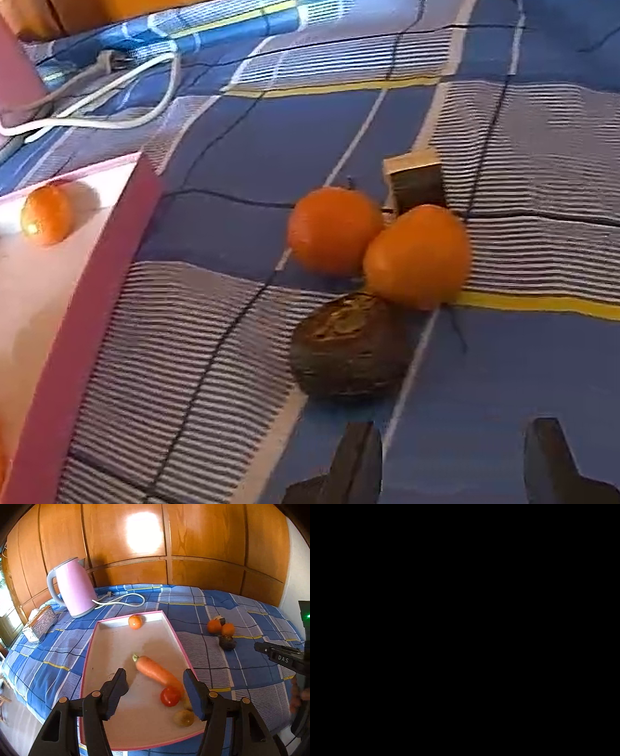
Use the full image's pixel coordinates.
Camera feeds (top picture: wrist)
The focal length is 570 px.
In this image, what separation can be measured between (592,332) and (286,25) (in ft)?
1.378

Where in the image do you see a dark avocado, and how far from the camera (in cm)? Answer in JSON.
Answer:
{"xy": [352, 347], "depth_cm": 18.8}

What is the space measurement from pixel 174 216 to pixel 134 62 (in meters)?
0.365

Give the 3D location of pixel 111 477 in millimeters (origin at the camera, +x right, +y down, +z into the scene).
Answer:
(-82, 85, 203)

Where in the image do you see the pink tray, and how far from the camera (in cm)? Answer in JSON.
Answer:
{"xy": [88, 339], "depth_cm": 25.4}

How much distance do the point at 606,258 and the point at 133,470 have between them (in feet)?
0.667

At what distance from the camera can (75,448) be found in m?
0.222

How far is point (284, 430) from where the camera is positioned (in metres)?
0.196

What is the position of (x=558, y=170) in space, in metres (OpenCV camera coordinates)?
(0.113, -0.039, 0.245)

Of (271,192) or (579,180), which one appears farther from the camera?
(271,192)

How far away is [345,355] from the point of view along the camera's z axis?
188 mm

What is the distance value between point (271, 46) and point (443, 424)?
13.98 inches

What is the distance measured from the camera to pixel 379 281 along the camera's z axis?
0.207 meters

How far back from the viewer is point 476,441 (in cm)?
16.8

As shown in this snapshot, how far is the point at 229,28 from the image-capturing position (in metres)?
0.532

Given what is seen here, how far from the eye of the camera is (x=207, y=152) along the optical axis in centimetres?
35.6

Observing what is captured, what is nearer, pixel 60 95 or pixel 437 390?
pixel 437 390

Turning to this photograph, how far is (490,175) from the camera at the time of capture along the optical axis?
0.256m
